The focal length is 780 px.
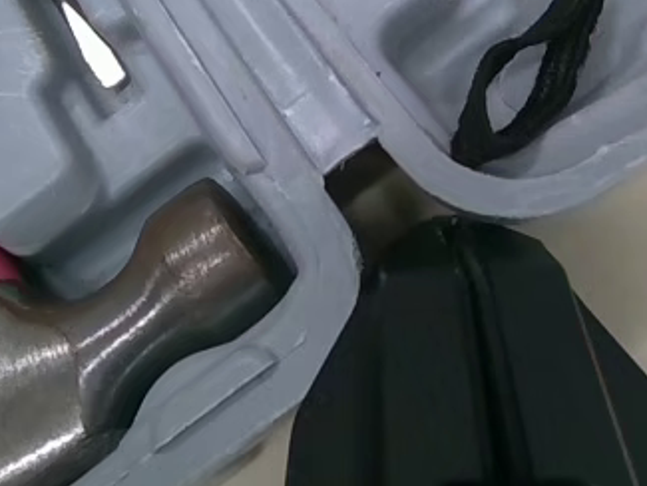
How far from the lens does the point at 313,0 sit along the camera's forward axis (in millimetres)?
94

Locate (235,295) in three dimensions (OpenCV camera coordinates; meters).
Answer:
(-0.010, 0.006, 0.089)

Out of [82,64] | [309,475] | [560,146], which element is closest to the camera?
[309,475]

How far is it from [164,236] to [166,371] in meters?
0.01

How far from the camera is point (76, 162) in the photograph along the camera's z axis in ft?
0.33

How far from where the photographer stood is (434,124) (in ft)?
0.29

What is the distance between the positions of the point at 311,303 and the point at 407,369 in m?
0.02

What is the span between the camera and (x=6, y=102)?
104 mm

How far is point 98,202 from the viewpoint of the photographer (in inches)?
4.00

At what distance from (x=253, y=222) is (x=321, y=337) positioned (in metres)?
0.02

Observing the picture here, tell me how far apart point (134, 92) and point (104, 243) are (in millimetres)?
20

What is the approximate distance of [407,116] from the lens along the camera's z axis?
86 mm

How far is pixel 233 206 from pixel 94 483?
3.5cm

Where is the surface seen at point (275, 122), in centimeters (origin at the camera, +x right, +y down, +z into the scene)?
(-0.6, -1.4, 9.2)

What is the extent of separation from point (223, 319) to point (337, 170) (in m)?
0.02

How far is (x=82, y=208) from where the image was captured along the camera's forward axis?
0.333 feet

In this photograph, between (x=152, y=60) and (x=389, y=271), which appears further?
(x=152, y=60)

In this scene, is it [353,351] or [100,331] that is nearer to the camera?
[353,351]

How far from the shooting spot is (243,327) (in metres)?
0.09

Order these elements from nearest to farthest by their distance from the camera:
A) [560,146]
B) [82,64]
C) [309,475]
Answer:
[309,475] < [560,146] < [82,64]

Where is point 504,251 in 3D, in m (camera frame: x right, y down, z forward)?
(0.018, 0.001, 0.077)

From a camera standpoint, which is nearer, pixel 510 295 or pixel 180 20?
pixel 510 295

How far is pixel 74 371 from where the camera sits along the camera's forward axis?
0.301 feet
